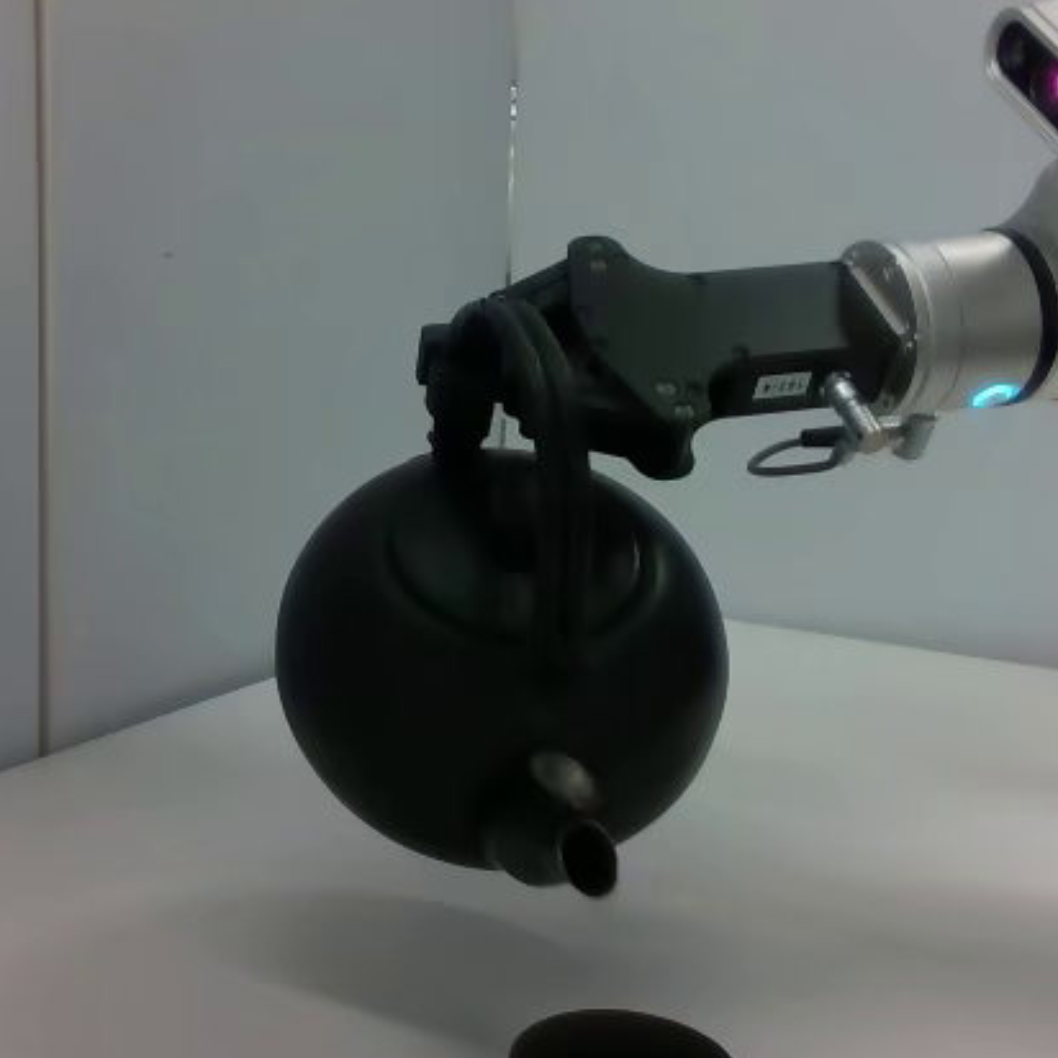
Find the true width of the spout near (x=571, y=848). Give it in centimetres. 1.6 centimetres.
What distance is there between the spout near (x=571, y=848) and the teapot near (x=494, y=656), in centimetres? 5.1 centimetres.
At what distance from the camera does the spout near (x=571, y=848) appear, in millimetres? 368 millimetres.
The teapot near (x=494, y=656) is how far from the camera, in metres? 0.391 metres.
